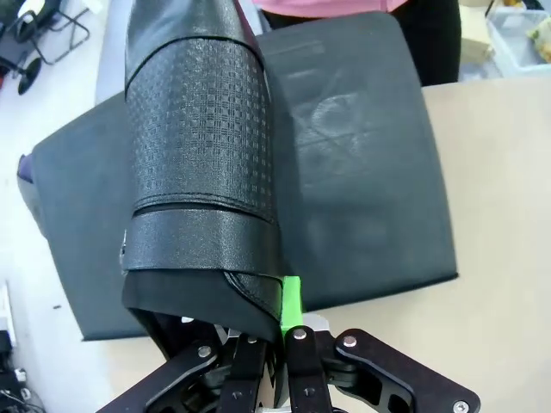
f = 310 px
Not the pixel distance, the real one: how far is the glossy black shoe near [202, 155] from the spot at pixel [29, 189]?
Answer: 84 centimetres
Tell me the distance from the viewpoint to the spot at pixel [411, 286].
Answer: 25 centimetres
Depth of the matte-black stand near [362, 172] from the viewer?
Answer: 25 centimetres
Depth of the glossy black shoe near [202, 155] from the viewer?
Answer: 11 centimetres
